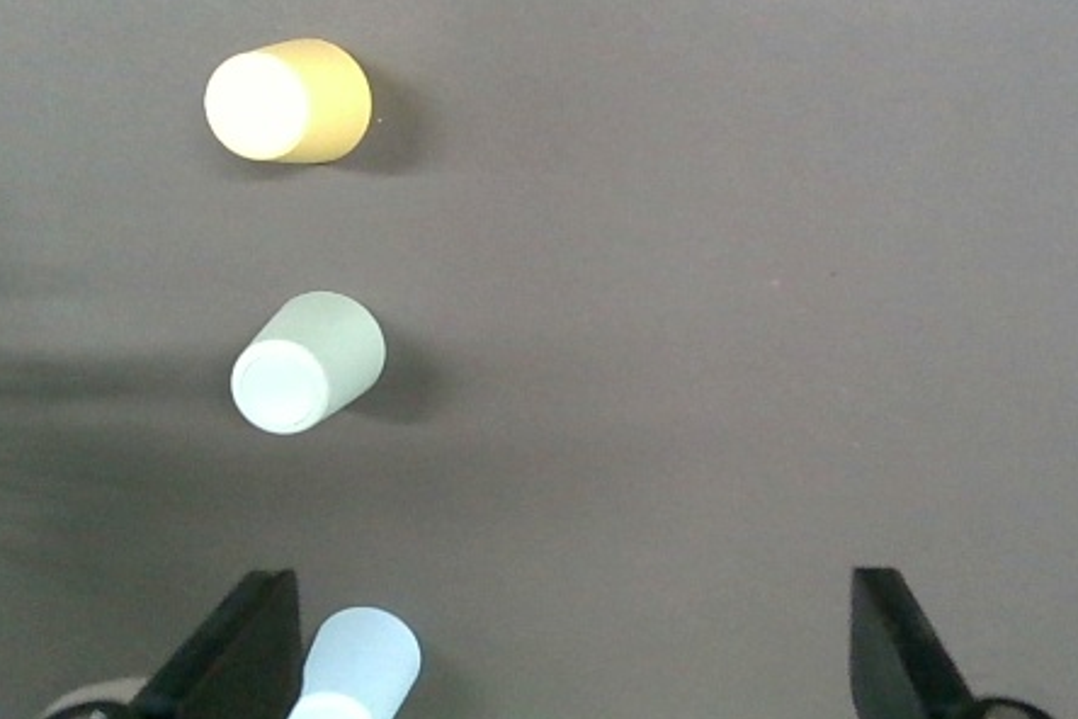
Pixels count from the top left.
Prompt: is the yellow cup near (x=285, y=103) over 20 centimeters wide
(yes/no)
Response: no

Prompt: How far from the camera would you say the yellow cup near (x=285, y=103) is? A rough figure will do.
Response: 50 centimeters

